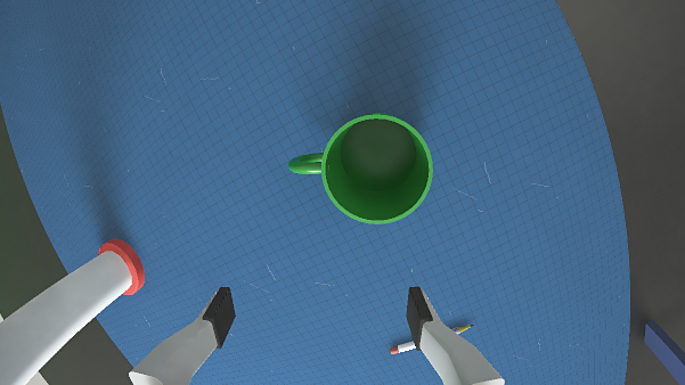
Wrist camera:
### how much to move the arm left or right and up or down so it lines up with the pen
10.2 cm right and 19.8 cm down should do it.

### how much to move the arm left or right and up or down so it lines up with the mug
4.5 cm right and 2.6 cm up should do it.

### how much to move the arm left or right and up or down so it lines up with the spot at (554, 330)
31.4 cm right and 19.2 cm down should do it.

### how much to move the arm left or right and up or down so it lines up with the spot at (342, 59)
1.4 cm right and 13.8 cm up should do it.

